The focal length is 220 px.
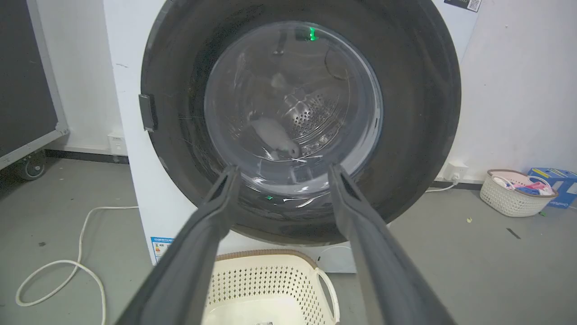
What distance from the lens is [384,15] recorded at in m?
0.297

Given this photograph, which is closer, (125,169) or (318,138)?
(318,138)

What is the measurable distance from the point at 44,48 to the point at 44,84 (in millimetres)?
137

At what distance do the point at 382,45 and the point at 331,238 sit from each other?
36.0cm

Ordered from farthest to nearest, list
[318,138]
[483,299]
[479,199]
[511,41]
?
[479,199] → [511,41] → [483,299] → [318,138]

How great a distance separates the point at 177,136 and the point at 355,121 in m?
0.336

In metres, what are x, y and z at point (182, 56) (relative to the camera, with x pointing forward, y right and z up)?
(0.339, -0.163, 0.159)

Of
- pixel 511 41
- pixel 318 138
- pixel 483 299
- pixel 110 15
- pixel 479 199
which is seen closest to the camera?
pixel 110 15

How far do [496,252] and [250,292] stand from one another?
3.128 feet

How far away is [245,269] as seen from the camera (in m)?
0.532

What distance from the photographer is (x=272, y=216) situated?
1.512 ft

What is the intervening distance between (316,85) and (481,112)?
1056mm

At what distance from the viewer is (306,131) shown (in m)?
0.462

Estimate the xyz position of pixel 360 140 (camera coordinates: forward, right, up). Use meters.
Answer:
(0.434, 0.146, 0.035)

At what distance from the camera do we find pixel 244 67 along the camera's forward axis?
1.278 ft

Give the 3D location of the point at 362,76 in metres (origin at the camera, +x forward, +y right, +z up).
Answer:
(0.389, 0.134, 0.145)

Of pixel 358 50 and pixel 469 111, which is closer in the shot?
pixel 358 50

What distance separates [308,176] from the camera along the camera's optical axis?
486 millimetres

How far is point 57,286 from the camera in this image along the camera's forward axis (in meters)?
0.523

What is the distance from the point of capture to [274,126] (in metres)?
0.454

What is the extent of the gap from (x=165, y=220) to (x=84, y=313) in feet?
0.947

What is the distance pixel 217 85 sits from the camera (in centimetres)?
39.5

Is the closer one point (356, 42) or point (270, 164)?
point (356, 42)
